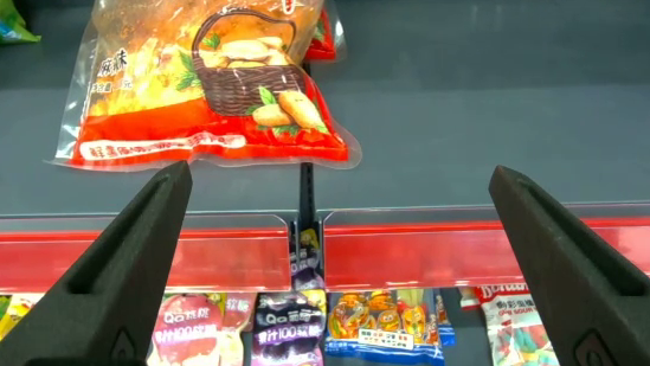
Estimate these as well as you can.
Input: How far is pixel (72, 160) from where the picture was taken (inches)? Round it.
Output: Close to 12in.
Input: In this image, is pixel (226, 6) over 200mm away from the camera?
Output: Yep
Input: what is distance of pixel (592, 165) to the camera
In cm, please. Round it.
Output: Somewhere near 30cm.
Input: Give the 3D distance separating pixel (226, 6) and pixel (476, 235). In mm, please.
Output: They're about 260mm apart.
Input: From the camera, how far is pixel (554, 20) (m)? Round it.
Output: Maybe 0.45m.
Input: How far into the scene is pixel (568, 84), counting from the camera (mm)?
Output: That's 365mm.
